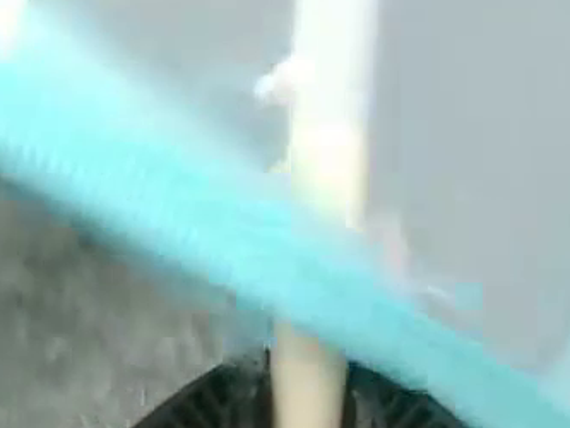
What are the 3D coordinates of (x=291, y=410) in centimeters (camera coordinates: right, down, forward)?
(0.1, 3.1, 12.0)

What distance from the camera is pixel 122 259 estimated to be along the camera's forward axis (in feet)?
0.726

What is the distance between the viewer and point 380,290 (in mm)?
105

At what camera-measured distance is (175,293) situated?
22.3 centimetres

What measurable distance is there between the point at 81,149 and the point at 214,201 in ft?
0.057

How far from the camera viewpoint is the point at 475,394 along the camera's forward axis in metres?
0.118

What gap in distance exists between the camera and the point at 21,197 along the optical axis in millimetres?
218

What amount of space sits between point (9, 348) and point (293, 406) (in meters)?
0.139

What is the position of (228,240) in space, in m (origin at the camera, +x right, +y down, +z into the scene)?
(-0.007, 0.004, 0.102)

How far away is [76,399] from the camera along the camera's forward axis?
23.6 cm

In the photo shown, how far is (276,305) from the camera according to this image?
0.103 meters

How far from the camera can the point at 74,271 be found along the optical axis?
223 millimetres

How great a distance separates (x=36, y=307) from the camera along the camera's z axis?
0.747 ft

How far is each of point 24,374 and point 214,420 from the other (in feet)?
0.464

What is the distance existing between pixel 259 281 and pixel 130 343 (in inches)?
5.39

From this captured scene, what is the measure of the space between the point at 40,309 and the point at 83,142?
0.141 meters

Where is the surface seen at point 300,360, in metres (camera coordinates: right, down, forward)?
(0.002, 0.023, 0.118)

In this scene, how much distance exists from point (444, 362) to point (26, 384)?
161 millimetres
